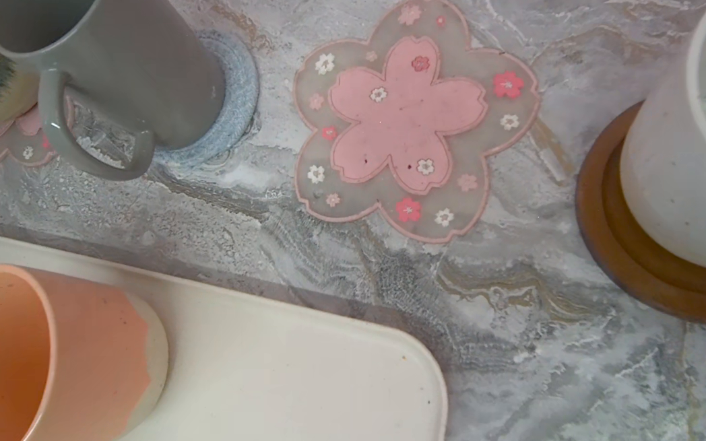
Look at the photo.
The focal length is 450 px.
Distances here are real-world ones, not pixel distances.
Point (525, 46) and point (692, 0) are 3.5 inches apart.
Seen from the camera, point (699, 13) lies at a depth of 10.4 inches.
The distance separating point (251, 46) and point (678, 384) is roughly 12.6 inches.
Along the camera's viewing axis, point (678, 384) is 8.7 inches out.
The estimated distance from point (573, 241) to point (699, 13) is 5.6 inches.
